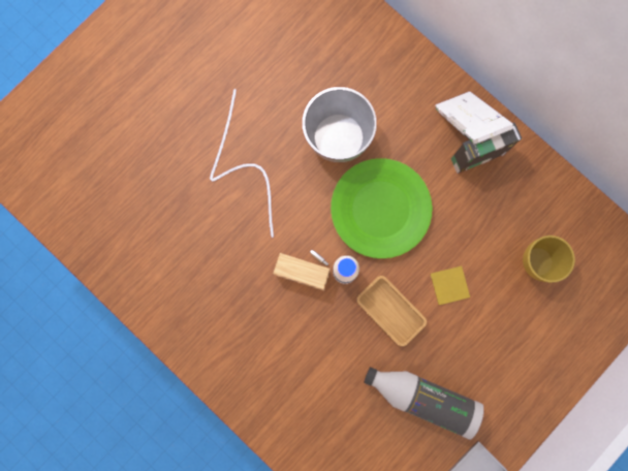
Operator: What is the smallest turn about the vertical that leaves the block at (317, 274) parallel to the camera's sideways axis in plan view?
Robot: about 18 deg
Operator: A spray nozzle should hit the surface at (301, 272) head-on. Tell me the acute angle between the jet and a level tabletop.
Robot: about 90 deg
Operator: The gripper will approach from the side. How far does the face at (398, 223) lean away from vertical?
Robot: about 89 deg
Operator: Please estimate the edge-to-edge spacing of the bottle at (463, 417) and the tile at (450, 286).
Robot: about 13 cm
